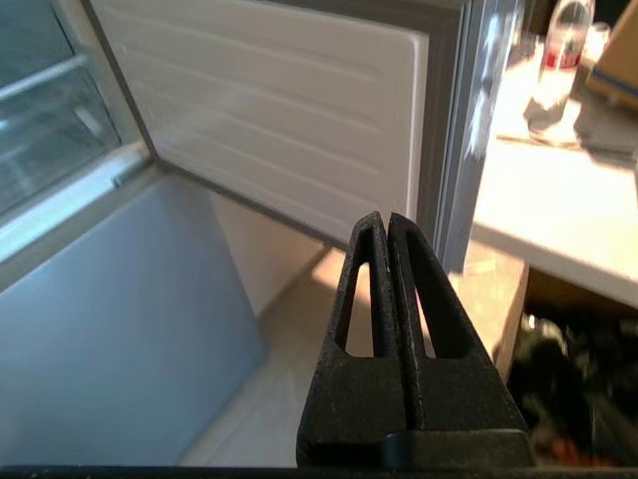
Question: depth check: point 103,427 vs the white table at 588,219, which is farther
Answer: point 103,427

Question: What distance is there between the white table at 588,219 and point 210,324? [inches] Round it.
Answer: 37

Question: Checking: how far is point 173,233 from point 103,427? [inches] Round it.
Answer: 18

